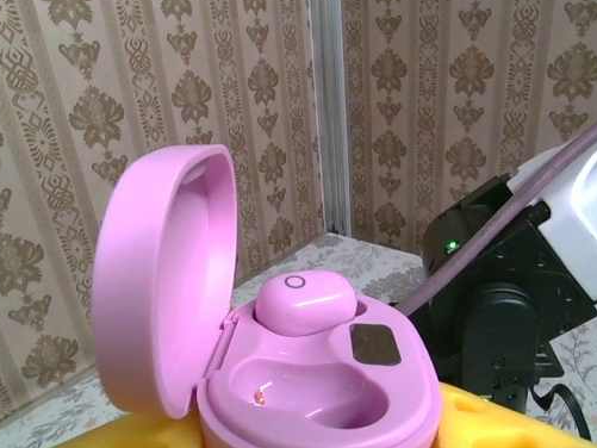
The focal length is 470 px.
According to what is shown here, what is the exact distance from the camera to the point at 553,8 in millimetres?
594

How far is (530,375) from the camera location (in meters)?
0.21

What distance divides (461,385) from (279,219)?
64.9cm

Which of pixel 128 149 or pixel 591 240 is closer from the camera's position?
pixel 591 240

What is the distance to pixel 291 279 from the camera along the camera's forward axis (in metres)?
0.09

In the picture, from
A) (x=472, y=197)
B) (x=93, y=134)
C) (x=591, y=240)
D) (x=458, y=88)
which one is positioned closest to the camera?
(x=591, y=240)

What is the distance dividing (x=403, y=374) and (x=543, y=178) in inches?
6.34

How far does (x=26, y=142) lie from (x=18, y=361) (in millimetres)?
258

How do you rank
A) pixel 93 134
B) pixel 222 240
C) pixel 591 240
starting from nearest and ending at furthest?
pixel 222 240 < pixel 591 240 < pixel 93 134

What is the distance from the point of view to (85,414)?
516 mm

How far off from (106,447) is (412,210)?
81.2 cm

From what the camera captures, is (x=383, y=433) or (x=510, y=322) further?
(x=510, y=322)

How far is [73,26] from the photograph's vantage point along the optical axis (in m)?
0.53

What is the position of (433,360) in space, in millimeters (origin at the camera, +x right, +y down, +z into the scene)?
(68, 69, 230)

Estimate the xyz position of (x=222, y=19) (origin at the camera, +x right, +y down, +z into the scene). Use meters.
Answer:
(-0.109, -0.292, 0.675)

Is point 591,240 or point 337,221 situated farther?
point 337,221

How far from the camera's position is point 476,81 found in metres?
0.69

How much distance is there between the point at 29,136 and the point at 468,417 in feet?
1.84

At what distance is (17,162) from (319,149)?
1.717ft

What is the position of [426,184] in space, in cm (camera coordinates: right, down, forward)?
(22.2, -6.9, 80.4)

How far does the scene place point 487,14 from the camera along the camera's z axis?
2.125 feet

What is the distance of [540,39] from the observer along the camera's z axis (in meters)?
0.61

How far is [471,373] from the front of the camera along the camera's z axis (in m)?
0.21
